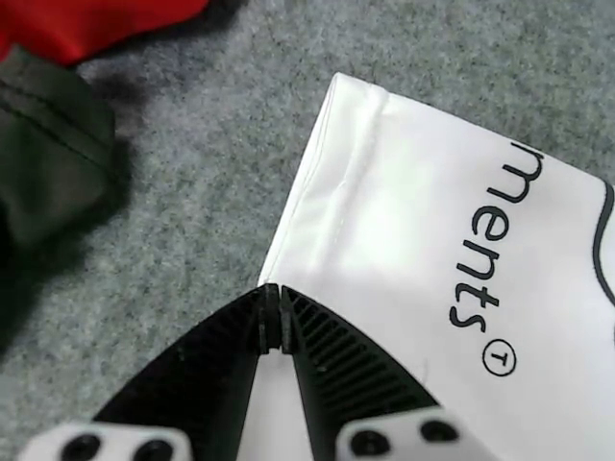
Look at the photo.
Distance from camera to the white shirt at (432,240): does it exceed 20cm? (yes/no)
No
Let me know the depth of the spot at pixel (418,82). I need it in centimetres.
15.5cm
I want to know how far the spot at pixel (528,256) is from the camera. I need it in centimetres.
14.5cm
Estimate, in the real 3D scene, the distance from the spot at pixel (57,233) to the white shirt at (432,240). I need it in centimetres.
12.3cm
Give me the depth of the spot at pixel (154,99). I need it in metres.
0.149m
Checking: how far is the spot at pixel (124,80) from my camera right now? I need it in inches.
5.9in
